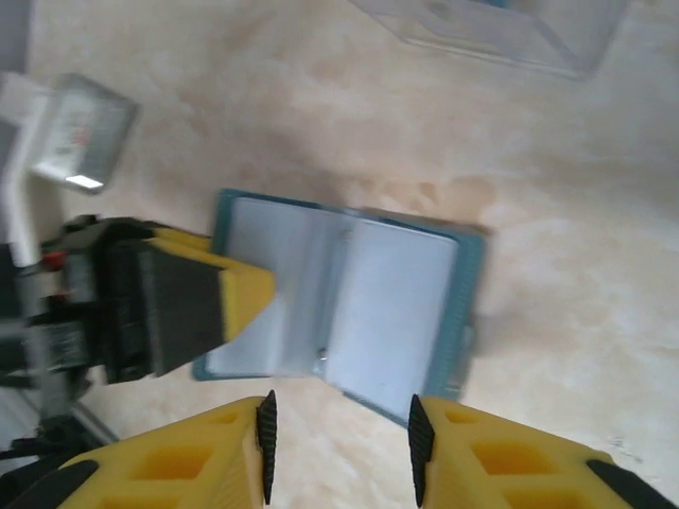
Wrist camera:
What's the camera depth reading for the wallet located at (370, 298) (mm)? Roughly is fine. 223
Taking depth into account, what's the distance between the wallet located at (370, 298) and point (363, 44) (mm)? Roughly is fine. 143
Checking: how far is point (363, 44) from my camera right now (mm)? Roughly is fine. 235
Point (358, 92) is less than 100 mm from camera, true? no
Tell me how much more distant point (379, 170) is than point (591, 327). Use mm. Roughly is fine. 53
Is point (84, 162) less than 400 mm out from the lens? yes
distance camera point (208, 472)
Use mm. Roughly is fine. 61
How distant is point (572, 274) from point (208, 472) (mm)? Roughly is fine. 174
